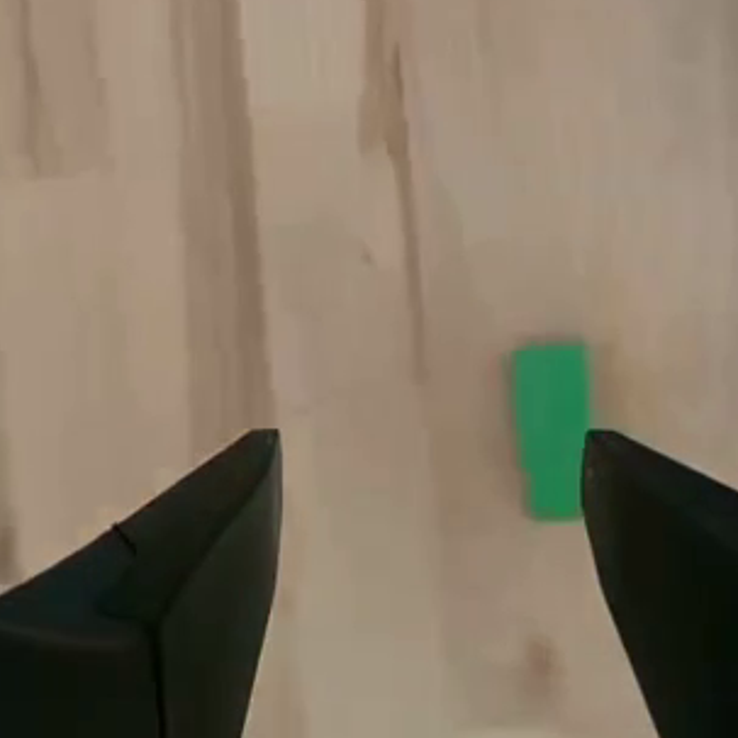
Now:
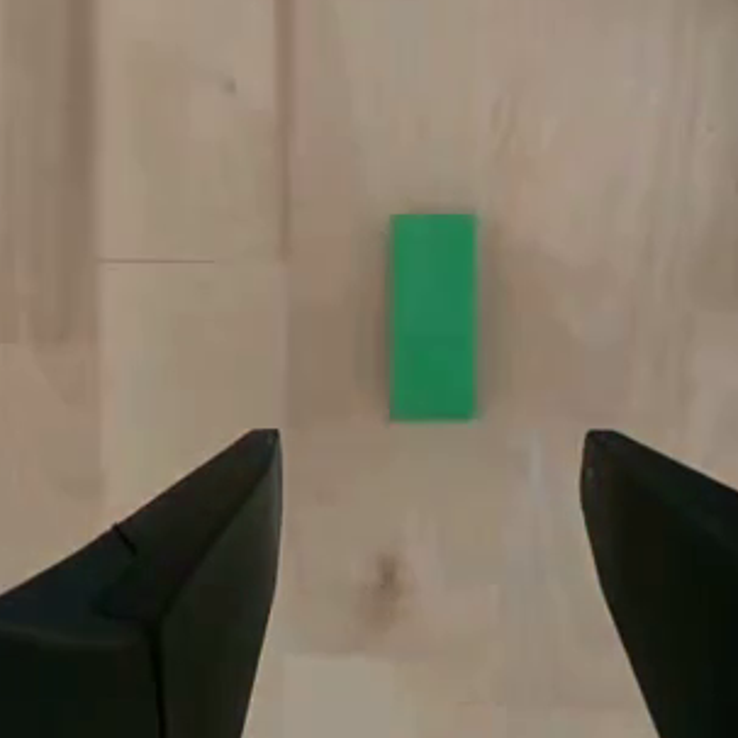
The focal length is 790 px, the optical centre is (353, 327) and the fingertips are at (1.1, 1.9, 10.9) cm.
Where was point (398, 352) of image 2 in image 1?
[529, 462]
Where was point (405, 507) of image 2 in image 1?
[550, 598]
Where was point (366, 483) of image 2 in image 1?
[513, 578]
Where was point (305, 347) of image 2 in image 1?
[448, 464]
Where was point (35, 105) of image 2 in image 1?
[214, 288]
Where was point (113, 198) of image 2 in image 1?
[280, 354]
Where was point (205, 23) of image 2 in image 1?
[343, 209]
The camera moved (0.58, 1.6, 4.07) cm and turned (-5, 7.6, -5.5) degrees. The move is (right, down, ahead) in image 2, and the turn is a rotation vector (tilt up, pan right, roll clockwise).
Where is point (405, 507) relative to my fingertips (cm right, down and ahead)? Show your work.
In image 1: (550, 598)
Lens distortion: small
Without the rotation = (550, 598) rotated by (5, -7.6, 5.5) degrees = (416, 530)
Disparity in y = 530 - 507 = 23 px
Pixels from centre = 530 - 327 = 203 px
Depth = (focal length * move down - pixels from centre * move ahead) / disparity = (790 * 1.6 - 203 * 4.07) / 23 = (1264 - 826.21) / 23 = 437.79 / 23 = 19.0 cm
Right of the camera = (x - centre x) * depth / focal length = (405 - 353) * 19.0 / 790 = 1.3 cm
Down from the camera = (y - centre y) * depth / focal length = (507 - 327) * 19.0 / 790 = 4.3 cm
From the fingertips = (right, down, depth) - fingertips = (1.3, 4.3, 19.0) - (1.1, 1.9, 10.9) = (0.2, 2.4, 8.1) cm
Between the fingers? no
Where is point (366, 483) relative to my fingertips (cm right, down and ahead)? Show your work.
In image 1: (513, 578)
Lens distortion: small
Without the rotation = (513, 578) rotated by (5, -7.6, 5.5) degrees = (383, 509)
Disparity in y = 509 - 483 = 26 px
Pixels from centre = 509 - 327 = 182 px
Depth = (focal length * move down - pixels from centre * move ahead) / disparity = (790 * 1.6 - 182 * 4.07) / 26 = (1264 - 740.74) / 26 = 523.26 / 26 = 20.1 cm
Right of the camera = (x - centre x) * depth / focal length = (366 - 353) * 20.1 / 790 = 0.3 cm
Down from the camera = (y - centre y) * depth / focal length = (483 - 327) * 20.1 / 790 = 4.0 cm
From the fingertips = (right, down, depth) - fingertips = (0.3, 4.0, 20.1) - (1.1, 1.9, 10.9) = (-0.8, 2.1, 9.2) cm
Between the fingers? no
